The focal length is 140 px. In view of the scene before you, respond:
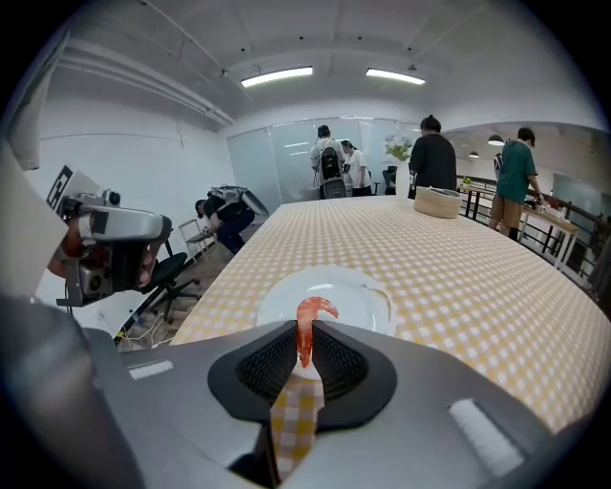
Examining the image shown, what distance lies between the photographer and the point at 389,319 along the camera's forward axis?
12.9 cm

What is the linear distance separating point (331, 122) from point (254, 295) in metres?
3.993

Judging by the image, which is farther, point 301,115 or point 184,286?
point 301,115

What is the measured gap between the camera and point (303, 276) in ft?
0.690

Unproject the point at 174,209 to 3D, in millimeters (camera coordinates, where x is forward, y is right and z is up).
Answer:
(1743, -2044, 578)

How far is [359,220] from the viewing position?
455mm

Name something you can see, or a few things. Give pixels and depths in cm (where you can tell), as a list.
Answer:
- shrimp (305,322)
- white plate (355,298): 16.4 cm

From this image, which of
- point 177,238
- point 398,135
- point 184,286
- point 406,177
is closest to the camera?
point 398,135

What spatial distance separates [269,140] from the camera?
9.566 feet

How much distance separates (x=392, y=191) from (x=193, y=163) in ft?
13.691

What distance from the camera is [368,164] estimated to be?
314.4cm

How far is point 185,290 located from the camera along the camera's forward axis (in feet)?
4.538

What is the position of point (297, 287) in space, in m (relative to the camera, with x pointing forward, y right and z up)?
(0.192, -0.012, -0.056)

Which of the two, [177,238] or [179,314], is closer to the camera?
[179,314]

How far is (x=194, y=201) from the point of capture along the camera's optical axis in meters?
2.166

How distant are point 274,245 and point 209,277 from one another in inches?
68.26

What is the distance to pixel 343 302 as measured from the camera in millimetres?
163

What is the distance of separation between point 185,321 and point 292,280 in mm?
168
